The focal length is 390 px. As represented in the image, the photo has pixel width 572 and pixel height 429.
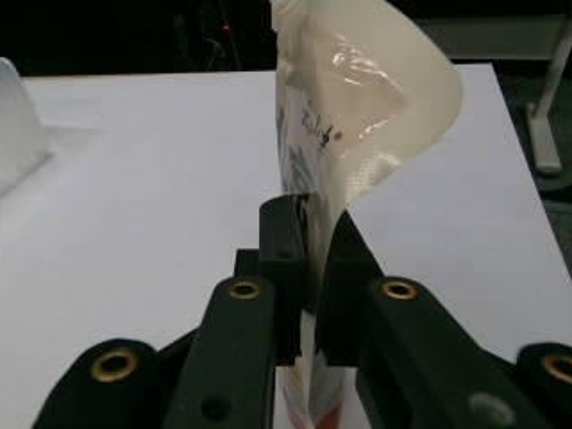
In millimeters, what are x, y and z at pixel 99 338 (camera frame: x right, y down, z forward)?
(-103, 69, 209)

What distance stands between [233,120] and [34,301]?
24.1 cm

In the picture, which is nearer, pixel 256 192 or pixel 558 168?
pixel 256 192

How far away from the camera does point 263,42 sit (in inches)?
71.91

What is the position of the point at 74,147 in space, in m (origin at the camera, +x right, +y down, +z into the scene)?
(-0.220, -0.070, 0.392)

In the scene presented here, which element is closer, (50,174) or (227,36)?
(50,174)

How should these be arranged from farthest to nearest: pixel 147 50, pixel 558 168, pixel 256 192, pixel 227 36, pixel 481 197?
pixel 227 36
pixel 147 50
pixel 558 168
pixel 256 192
pixel 481 197

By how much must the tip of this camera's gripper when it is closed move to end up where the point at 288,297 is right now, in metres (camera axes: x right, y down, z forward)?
(-0.002, 0.011, -0.033)

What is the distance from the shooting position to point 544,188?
1240 mm

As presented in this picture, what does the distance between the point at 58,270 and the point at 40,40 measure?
140.3 cm

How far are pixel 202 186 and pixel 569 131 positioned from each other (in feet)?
5.299

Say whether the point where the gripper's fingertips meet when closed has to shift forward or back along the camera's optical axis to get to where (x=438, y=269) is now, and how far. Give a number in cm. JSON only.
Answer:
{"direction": "forward", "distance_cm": 11.0}

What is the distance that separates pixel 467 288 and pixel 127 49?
166.0 cm

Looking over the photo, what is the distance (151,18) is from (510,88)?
1.523 meters

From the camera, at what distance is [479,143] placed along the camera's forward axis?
0.311 m

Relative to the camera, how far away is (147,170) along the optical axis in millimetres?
338

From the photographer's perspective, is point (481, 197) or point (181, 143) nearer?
point (481, 197)

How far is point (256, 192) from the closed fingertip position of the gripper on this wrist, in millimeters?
188

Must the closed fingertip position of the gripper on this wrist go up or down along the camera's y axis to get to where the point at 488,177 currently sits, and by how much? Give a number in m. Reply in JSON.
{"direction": "up", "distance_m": 0.032}

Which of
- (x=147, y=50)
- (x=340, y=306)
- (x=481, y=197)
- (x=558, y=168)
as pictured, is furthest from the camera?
(x=147, y=50)

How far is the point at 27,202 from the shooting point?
32.1 cm

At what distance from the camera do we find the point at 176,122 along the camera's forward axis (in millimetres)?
406

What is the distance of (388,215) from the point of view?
261 mm

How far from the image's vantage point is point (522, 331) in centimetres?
18.9

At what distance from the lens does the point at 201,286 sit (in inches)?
9.08

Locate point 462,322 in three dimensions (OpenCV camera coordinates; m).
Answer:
(0.086, 0.053, 0.196)

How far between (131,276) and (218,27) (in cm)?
192.2
